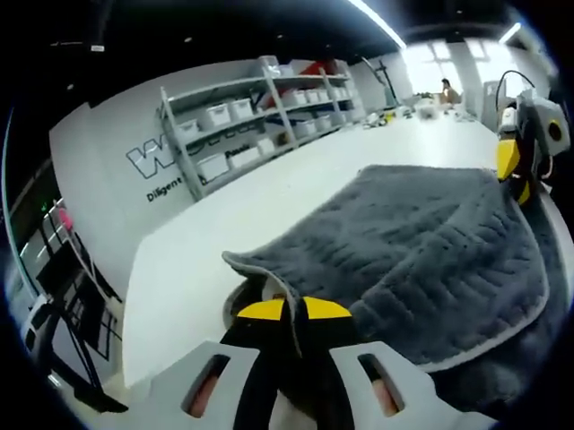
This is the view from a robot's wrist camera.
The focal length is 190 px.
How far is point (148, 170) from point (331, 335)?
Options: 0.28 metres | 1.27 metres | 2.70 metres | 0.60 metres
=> 2.70 metres
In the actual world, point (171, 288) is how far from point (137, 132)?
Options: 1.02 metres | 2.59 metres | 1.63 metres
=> 2.59 metres
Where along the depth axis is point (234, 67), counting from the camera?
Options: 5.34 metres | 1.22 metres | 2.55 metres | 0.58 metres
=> 2.55 metres
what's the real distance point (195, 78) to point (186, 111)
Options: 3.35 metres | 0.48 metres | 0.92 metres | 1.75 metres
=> 0.92 metres
